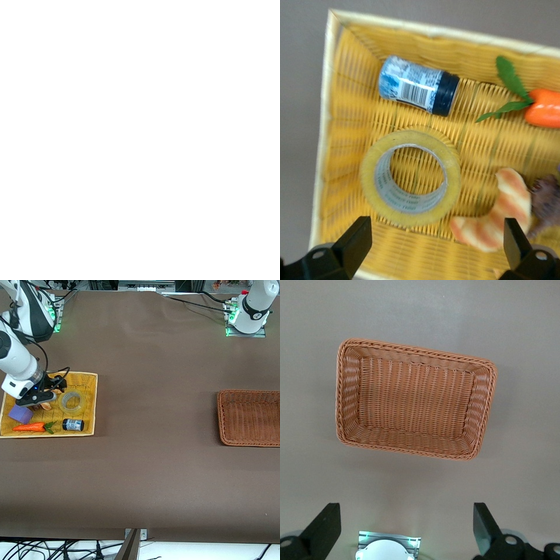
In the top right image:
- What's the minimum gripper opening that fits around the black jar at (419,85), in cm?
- roughly 4.3 cm
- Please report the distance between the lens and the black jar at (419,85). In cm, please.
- roughly 23.0 cm
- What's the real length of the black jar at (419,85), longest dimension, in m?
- roughly 0.078 m
